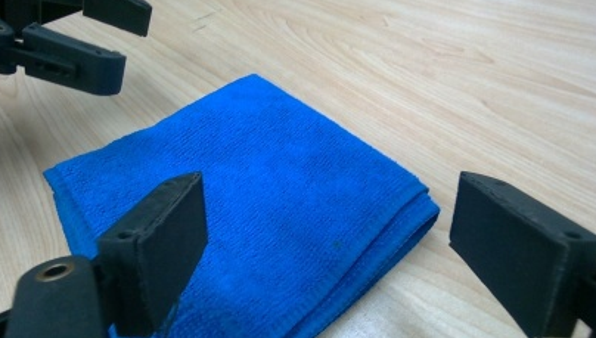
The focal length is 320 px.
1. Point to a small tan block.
No small tan block in view.
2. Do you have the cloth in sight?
Yes.
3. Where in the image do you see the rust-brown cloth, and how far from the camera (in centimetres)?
Not in frame.
